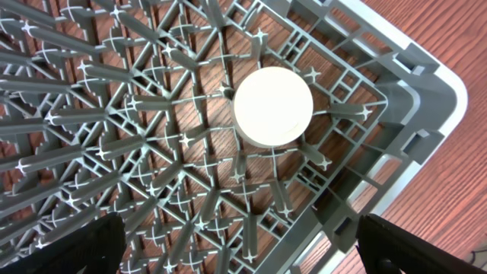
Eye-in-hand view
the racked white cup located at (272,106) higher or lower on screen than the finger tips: higher
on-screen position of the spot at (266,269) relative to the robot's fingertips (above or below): below
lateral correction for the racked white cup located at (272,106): right by 2cm
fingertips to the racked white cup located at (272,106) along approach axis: 10cm
